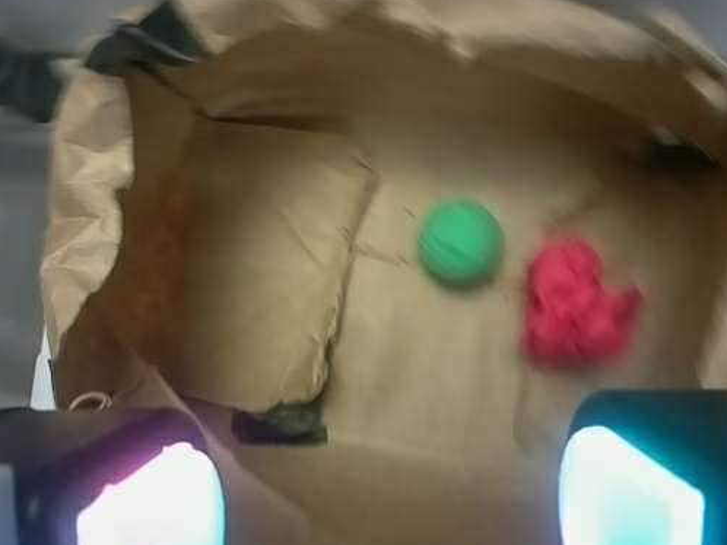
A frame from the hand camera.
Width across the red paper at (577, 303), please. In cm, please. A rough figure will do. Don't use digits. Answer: five centimetres
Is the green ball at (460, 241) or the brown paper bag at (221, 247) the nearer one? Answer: the green ball
